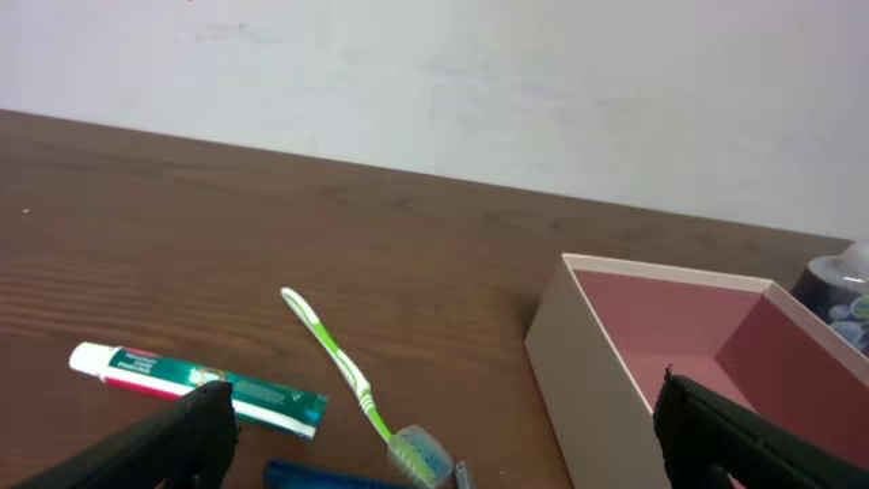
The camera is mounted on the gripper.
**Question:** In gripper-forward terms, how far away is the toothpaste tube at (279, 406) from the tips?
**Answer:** 120mm.

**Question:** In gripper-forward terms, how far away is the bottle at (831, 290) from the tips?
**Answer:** 249mm.

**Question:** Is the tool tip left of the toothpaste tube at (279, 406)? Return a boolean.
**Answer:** False

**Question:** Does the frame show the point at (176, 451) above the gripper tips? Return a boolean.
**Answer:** False.

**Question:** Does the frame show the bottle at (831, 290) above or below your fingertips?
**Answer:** Above.

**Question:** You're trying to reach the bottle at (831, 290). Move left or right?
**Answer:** Right.

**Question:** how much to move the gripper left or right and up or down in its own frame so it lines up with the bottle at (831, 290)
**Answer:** Right 338mm / down 126mm.

